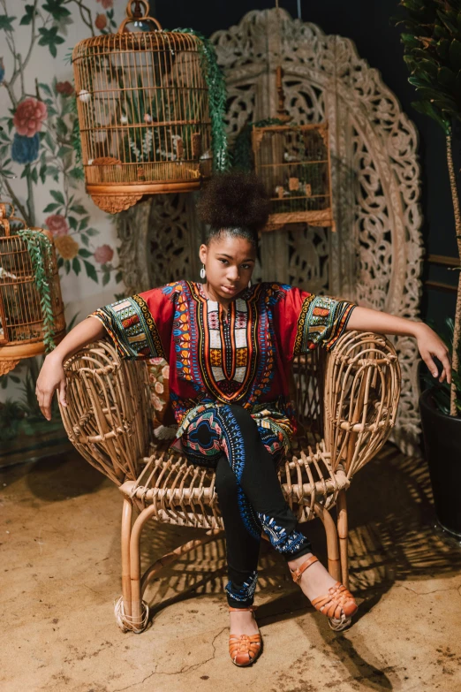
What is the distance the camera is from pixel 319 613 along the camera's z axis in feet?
7.98

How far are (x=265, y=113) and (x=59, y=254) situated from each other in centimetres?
123

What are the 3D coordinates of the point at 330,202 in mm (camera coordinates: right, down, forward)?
(465, -664, 3336)

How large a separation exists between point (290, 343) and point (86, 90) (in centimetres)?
149

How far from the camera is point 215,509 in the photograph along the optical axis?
2.29 metres

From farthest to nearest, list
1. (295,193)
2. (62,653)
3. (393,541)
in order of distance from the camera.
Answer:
(295,193)
(393,541)
(62,653)

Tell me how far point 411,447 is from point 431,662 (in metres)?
1.43

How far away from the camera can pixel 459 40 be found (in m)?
2.34

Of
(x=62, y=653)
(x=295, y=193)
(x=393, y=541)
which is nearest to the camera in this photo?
(x=62, y=653)

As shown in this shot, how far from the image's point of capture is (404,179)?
3.24m

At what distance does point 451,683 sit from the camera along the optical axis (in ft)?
6.82

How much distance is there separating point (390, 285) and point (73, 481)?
177 centimetres

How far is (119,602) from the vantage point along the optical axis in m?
2.42

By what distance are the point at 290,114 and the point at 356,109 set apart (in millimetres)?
334

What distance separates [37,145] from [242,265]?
1602 millimetres

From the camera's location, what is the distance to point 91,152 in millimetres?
3152

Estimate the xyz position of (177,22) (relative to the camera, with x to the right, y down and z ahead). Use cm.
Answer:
(-26, -157, 348)

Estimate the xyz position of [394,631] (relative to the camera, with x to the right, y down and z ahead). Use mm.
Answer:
(527, 918, 2314)

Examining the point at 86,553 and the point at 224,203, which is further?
the point at 86,553

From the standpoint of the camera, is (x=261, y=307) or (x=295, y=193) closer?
(x=261, y=307)

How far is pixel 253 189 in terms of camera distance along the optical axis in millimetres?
2371

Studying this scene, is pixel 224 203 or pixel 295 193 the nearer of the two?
pixel 224 203

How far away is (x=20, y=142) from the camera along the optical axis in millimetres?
3398
